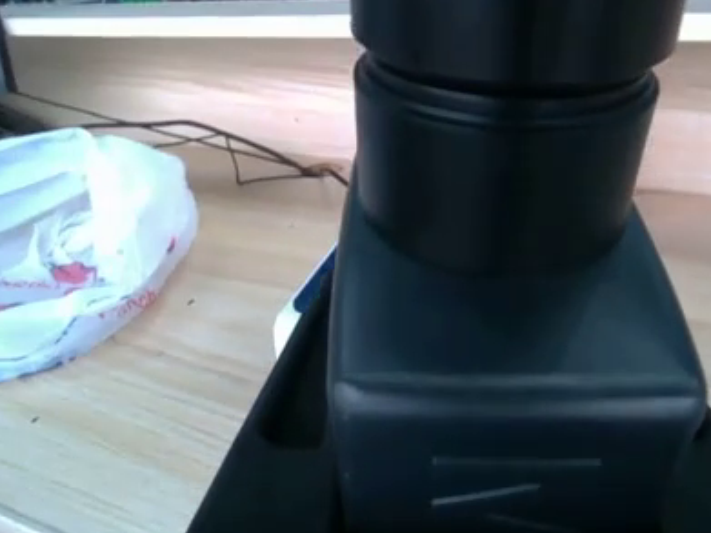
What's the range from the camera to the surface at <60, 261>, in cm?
It's about 56.1 cm away.
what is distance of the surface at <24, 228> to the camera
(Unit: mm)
I'd say 609 mm.
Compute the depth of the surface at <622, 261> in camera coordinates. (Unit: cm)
That's 6.9 cm.
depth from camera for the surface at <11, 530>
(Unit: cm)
I'd estimate 31.8 cm.
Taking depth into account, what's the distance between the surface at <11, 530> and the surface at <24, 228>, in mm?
365 mm or so.
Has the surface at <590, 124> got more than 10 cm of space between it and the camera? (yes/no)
no
